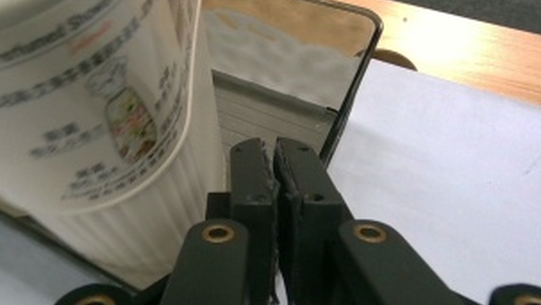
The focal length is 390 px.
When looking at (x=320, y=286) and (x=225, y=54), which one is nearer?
(x=320, y=286)

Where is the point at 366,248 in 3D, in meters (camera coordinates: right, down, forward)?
(0.016, 0.017, 0.069)

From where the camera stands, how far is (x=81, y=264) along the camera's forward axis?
7.43 inches

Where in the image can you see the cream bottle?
[52, 68]

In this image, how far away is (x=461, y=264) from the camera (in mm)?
199

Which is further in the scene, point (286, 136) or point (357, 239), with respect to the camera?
point (286, 136)

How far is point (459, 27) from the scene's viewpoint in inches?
12.32

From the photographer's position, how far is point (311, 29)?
0.667 ft

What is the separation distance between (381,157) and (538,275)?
9.1 cm

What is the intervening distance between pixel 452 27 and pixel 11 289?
1.127 ft

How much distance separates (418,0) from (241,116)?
118.3cm

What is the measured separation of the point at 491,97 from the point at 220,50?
0.566 ft

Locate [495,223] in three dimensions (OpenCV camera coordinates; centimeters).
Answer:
(11.5, 3.7, 21.1)

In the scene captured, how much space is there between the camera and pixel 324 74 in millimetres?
224

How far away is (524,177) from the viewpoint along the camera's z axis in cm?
22.5

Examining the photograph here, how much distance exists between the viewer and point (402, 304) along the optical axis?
56 mm

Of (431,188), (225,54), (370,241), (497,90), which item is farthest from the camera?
(497,90)

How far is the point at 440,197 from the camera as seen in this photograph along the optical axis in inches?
8.58
